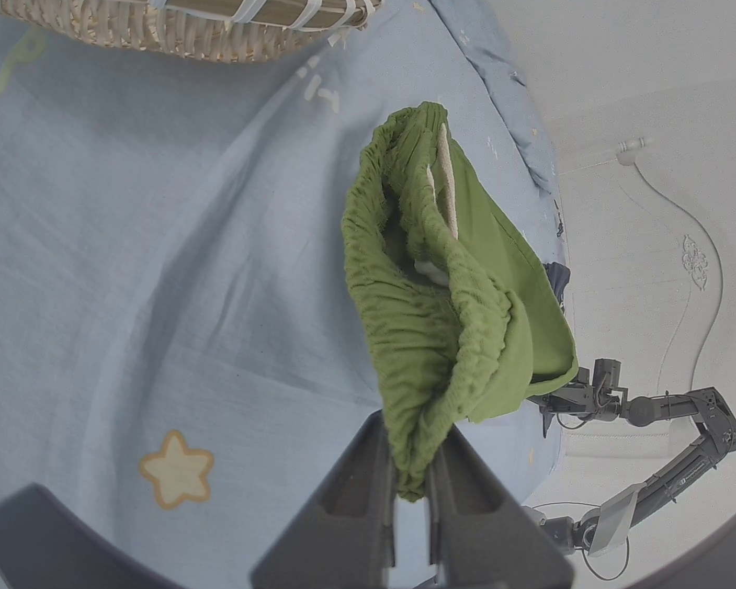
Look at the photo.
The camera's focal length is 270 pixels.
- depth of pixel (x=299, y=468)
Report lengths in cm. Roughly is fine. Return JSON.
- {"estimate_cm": 14}
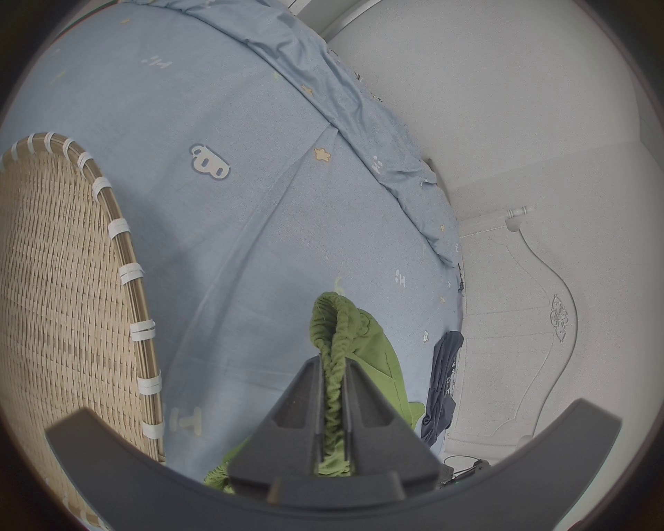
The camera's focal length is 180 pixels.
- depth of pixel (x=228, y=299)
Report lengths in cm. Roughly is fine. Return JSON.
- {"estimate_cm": 15}
